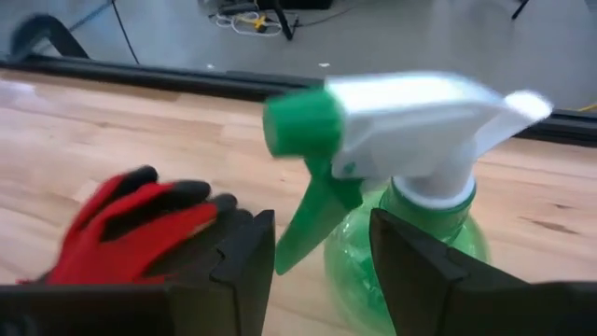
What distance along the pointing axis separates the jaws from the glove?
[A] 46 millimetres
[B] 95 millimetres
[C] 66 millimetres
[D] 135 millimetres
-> [C]
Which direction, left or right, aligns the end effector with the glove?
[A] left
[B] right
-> [A]
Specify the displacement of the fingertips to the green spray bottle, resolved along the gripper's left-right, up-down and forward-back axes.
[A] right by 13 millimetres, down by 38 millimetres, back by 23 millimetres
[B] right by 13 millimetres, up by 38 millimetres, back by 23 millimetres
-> [B]
